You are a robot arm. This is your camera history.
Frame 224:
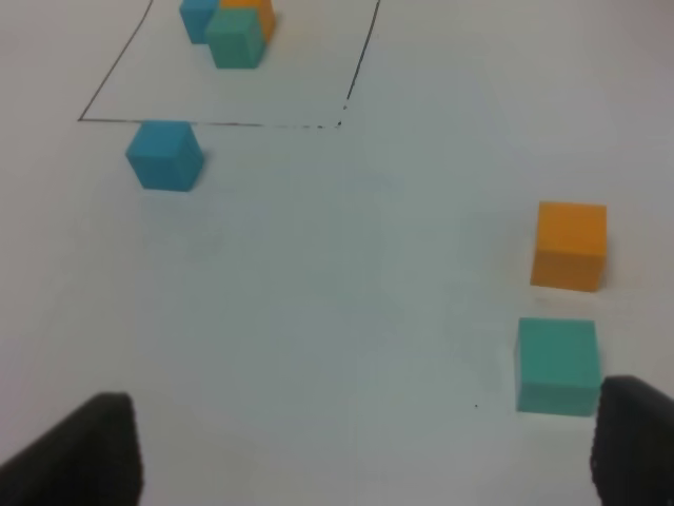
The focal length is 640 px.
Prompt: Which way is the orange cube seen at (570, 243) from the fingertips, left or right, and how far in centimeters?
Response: The lateral shift required before the jaws line up with the orange cube seen at (570, 243) is 14.5 cm to the right.

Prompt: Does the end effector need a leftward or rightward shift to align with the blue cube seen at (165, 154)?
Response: Relative to the gripper, the blue cube seen at (165, 154) is on the left.

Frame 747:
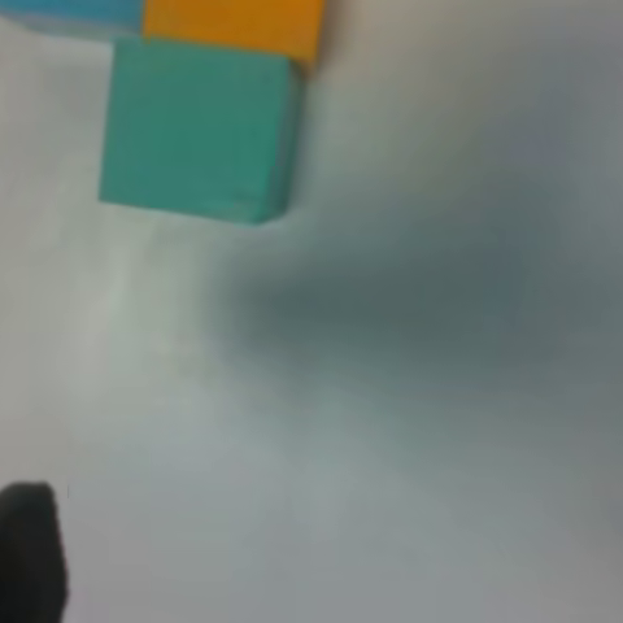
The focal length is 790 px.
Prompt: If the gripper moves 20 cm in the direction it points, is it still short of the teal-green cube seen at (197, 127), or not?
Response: No.

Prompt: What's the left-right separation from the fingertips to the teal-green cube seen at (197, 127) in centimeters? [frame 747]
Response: The left-right offset of the teal-green cube seen at (197, 127) with respect to the end effector is 2.7 cm to the left.

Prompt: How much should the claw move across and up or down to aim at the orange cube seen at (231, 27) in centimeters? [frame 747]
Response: The alignment correction needed for the orange cube seen at (231, 27) in the gripper frame is 1.9 cm to the left and 6.4 cm up.

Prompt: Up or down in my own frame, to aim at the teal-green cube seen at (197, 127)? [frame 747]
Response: In the gripper's camera frame, the direction toward the teal-green cube seen at (197, 127) is up.

